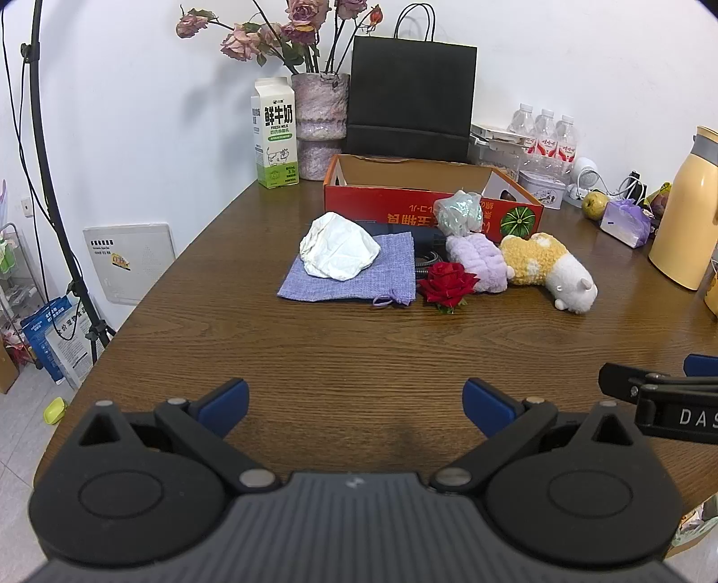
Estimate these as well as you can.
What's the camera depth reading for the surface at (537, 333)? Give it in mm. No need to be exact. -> 308 millimeters.
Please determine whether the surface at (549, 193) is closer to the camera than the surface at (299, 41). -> No.
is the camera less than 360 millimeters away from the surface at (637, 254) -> No.
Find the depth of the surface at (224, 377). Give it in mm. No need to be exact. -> 255 millimeters.
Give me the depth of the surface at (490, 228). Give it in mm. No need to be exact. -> 459 millimeters.
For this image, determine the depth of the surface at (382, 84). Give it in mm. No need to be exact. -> 573 millimeters.
